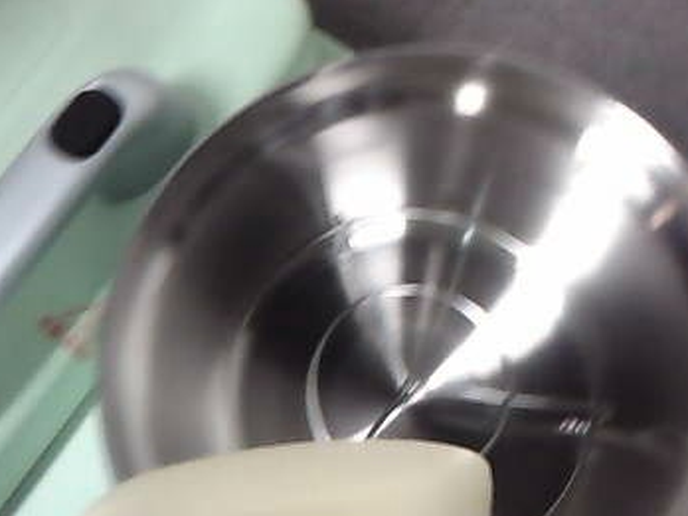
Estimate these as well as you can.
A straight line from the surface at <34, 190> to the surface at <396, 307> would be 11.1 cm long.
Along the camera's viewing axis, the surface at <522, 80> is 23.3 cm out.
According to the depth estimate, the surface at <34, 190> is 24.5 cm from the camera.
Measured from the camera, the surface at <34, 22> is 30.4 cm away.
